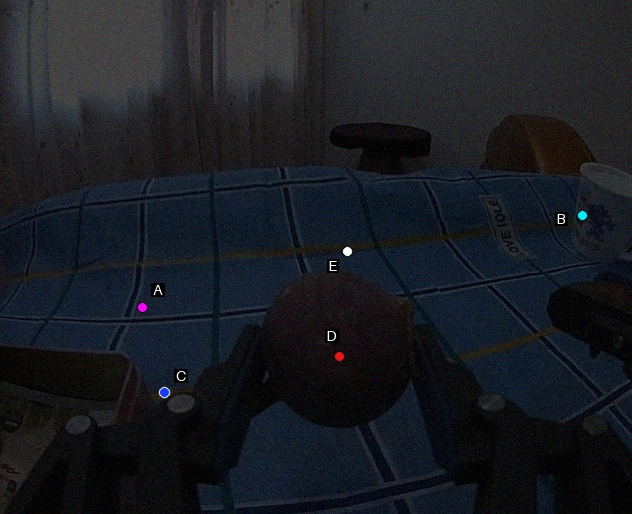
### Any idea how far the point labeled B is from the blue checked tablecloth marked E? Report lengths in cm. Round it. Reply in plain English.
Looks like 28 cm.

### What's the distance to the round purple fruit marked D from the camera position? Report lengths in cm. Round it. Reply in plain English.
9 cm, roughly.

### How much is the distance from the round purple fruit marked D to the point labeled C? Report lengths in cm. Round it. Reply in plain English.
Around 16 cm.

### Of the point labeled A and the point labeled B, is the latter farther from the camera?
yes

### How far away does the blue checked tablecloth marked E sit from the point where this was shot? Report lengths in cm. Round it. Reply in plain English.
About 35 cm.

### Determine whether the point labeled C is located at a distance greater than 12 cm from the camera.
yes

